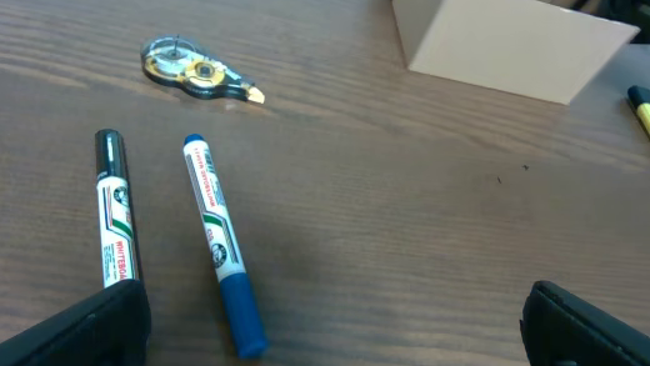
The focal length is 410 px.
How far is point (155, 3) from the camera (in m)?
0.36
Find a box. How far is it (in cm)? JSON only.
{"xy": [493, 35], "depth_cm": 36.8}
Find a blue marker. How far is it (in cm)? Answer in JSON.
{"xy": [250, 341], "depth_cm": 19.0}
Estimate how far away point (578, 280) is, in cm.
28.4
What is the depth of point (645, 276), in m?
0.30
